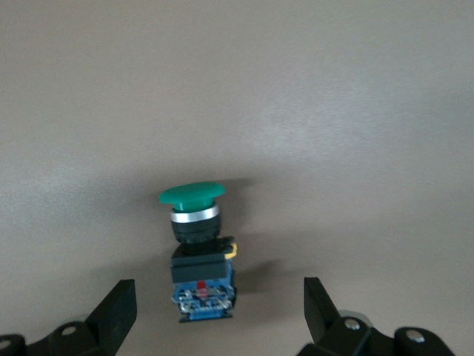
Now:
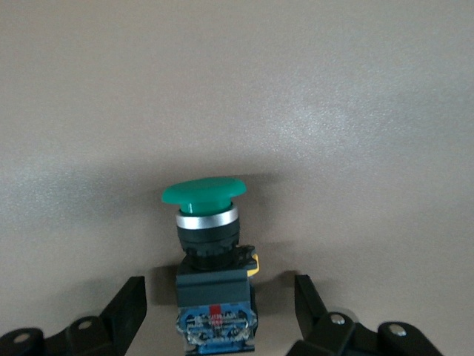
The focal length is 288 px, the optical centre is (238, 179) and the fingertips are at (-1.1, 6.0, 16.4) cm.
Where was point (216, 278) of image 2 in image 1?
[202, 260]
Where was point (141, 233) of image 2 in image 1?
[144, 228]
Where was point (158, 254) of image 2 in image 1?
[156, 243]
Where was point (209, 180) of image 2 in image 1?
[196, 184]
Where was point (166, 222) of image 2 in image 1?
[163, 218]
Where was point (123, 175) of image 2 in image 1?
[128, 181]
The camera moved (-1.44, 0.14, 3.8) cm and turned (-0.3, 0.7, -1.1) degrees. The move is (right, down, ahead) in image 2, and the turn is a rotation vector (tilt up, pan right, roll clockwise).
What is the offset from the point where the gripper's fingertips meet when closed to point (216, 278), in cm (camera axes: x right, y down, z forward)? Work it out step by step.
In image 1: (202, 260)
Lens distortion: small
With the camera's turn undone = (202, 260) rotated by (0.3, -0.7, 1.1) degrees = (197, 258)
Disparity in y = 258 - 278 = -20 px
Pixels from centre = 258 - 179 = 79 px
Depth = (focal length * move down - pixels from centre * move ahead) / disparity = (288 * 0.14 - 79 * 3.8) / (-20) = (40.32 - 300.2) / (-20) = -259.88 / (-20) = 13.0 cm
Right of the camera = (x - centre x) * depth / focal length = (216 - 238) * 13.0 / 288 = -1.0 cm
Down from the camera = (y - centre y) * depth / focal length = (278 - 179) * 13.0 / 288 = 4.5 cm
Offset = (right, down, depth) - fingertips = (-1.0, 4.5, 13.0) - (-1.1, 6.0, 16.4) = (0.1, -1.5, -3.4) cm
Between the fingers? no
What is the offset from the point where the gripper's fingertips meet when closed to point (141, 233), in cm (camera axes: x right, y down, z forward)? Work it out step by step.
In image 1: (144, 228)
Lens distortion: small
With the camera's turn undone = (144, 228) rotated by (0.3, -0.7, 1.1) degrees = (139, 225)
Disparity in y = 225 - 233 = -8 px, too small to triangulate
Depth ~ 15.8 cm
Right of the camera = (x - centre x) * depth / focal length = (141 - 238) * 15.8 / 288 = -5.3 cm
Down from the camera = (y - centre y) * depth / focal length = (233 - 179) * 15.8 / 288 = 3.0 cm
Offset = (right, down, depth) - fingertips = (-5.3, 3.0, 15.8) - (-1.1, 6.0, 16.4) = (-4.2, -3.0, -0.6) cm
Between the fingers? no
